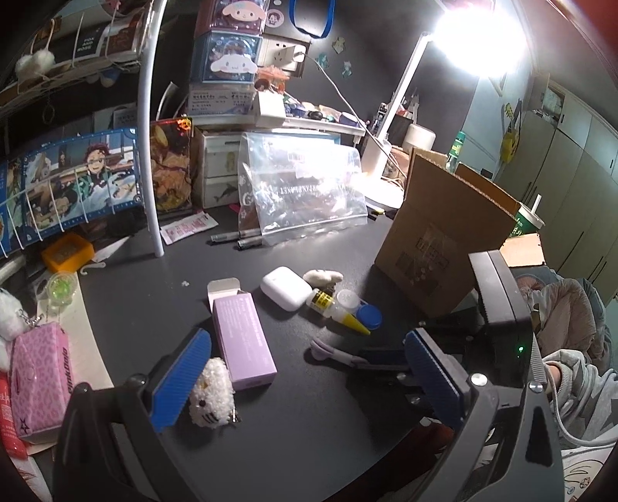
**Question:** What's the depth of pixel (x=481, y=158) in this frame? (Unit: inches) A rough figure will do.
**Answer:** It's 42 inches away.

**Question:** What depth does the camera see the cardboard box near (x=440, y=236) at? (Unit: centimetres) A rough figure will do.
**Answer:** That's 24 centimetres.

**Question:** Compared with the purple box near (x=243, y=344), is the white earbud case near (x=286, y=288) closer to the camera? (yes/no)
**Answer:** No

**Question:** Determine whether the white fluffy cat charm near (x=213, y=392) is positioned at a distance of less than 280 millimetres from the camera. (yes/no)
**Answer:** Yes

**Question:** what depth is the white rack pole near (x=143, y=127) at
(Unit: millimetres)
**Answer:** Roughly 159 millimetres.

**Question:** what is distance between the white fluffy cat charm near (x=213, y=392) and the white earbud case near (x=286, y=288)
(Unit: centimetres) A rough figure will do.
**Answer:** Around 14 centimetres, point to point.

